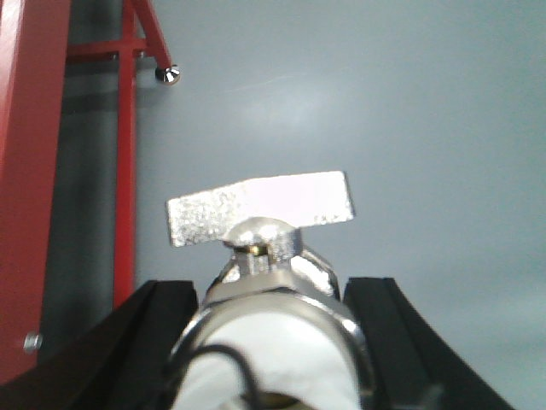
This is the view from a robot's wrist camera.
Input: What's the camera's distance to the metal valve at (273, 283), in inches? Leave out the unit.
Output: 5.7
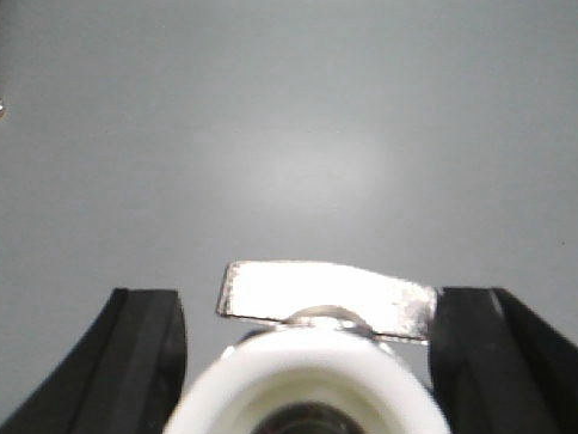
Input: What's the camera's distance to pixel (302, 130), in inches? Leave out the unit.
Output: 55.5
